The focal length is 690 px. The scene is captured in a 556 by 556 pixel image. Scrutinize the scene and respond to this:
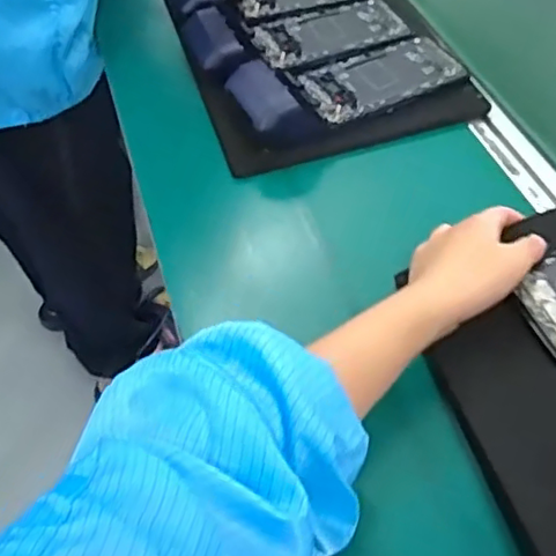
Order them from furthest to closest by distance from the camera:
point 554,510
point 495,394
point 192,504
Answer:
point 495,394 > point 554,510 > point 192,504

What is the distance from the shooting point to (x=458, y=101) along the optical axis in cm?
63.1

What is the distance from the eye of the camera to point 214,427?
0.35m

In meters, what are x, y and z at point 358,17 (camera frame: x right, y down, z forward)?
(0.086, -0.276, 0.699)

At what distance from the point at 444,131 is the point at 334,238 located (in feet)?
0.47

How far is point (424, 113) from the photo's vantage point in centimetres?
62.1

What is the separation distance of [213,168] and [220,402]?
0.938 ft

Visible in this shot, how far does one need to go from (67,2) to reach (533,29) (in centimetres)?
53.7

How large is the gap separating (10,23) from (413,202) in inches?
16.46

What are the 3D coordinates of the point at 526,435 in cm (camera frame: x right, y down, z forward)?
(14.3, 8.8, 40.6)

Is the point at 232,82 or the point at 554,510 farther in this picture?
the point at 232,82

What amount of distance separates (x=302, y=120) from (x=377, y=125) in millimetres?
77

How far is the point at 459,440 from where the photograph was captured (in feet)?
1.48

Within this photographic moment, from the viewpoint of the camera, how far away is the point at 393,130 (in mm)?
613

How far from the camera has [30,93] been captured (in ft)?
2.31

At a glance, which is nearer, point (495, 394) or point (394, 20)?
point (495, 394)

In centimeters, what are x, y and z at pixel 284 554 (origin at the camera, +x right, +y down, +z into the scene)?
(0.4, 12.9, 35.2)

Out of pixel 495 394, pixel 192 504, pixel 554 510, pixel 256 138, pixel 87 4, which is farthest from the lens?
pixel 87 4

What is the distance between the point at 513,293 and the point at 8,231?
35.71 inches

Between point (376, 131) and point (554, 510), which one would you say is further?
point (376, 131)

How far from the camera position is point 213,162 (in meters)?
0.59

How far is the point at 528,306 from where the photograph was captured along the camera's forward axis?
1.480 ft

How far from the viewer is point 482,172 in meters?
0.61
